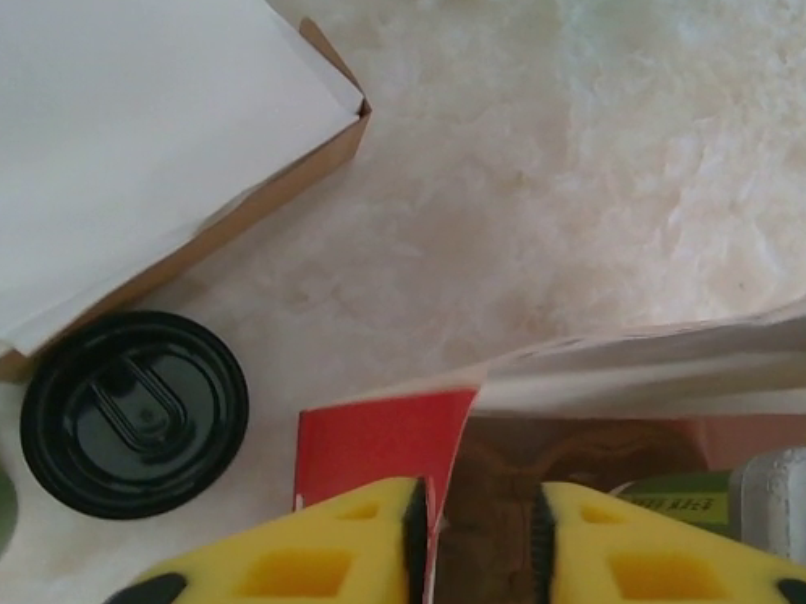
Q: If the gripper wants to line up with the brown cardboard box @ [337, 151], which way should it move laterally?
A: left
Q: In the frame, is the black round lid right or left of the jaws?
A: left
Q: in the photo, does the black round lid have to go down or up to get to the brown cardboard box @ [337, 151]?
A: up
